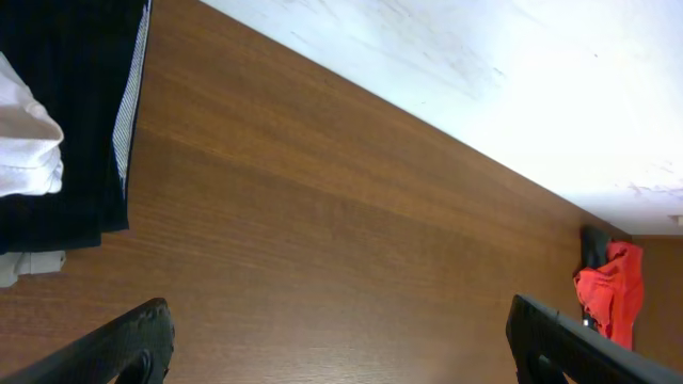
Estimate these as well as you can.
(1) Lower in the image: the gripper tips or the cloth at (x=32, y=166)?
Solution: The gripper tips.
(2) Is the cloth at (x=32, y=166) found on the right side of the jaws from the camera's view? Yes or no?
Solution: No.
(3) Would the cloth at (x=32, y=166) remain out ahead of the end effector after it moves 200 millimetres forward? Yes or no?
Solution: No.
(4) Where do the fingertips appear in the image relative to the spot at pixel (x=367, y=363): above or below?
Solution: Above.
